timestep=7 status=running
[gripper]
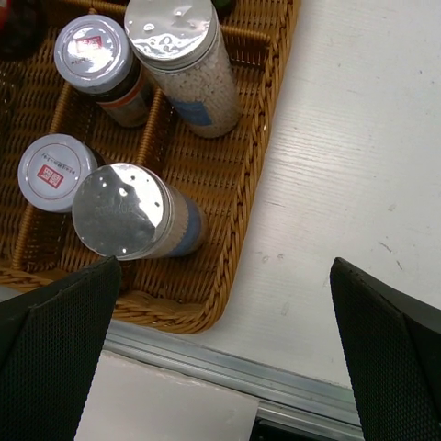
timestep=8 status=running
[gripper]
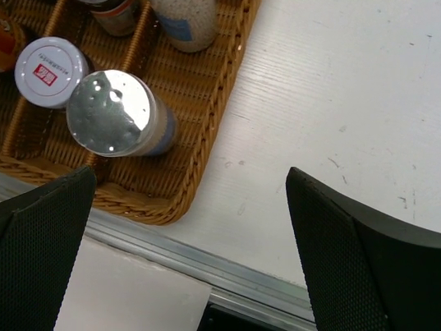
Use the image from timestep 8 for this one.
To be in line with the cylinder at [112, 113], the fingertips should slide 2 inches left.
